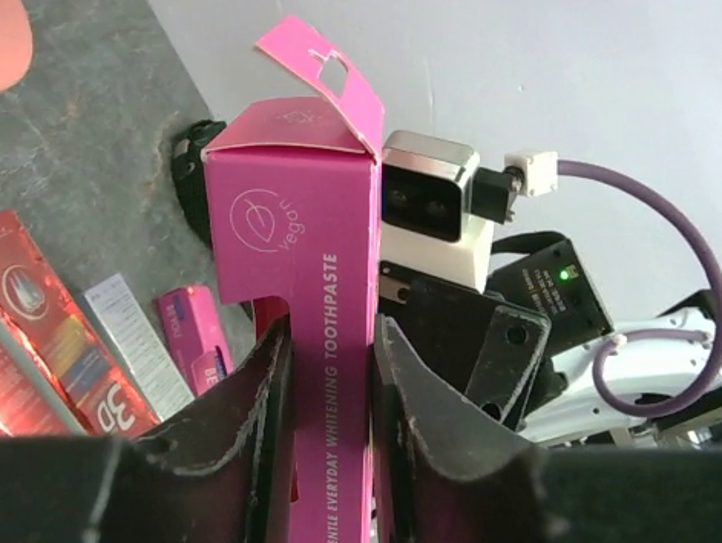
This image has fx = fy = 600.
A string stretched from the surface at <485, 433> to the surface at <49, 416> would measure 32 cm.
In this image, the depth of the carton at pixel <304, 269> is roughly 12 cm.
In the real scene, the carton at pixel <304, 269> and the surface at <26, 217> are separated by 39 cm, point to point.
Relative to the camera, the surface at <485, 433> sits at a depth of 8 cm.
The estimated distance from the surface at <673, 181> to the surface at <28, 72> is 74 cm.
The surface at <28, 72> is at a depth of 48 cm.
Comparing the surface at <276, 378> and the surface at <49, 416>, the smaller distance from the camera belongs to the surface at <276, 378>.
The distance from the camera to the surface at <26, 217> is 42 cm.
